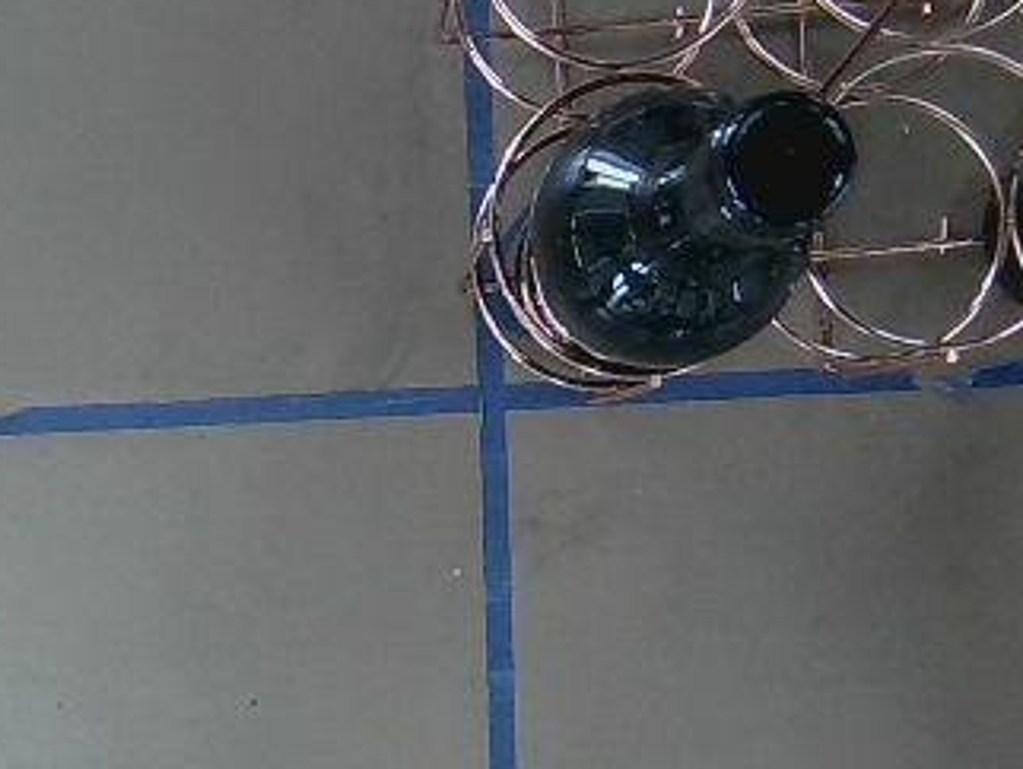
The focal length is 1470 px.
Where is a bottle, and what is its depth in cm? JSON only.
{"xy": [652, 243], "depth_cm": 35.2}
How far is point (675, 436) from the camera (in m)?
0.541
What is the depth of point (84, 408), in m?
0.545
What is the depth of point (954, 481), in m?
0.540
